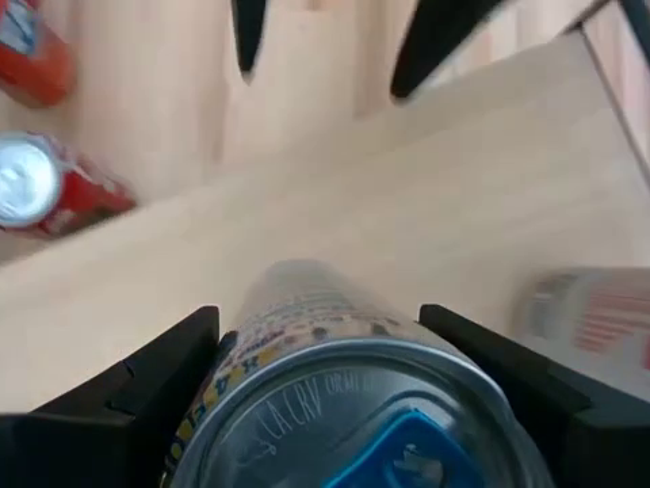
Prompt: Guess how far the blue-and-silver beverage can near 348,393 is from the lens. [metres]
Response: Close to 0.07 metres.

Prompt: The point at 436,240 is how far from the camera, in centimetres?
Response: Somewhere near 23 centimetres.

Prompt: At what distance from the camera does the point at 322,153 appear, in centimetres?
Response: Around 23 centimetres.

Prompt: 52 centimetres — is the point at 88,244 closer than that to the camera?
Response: yep

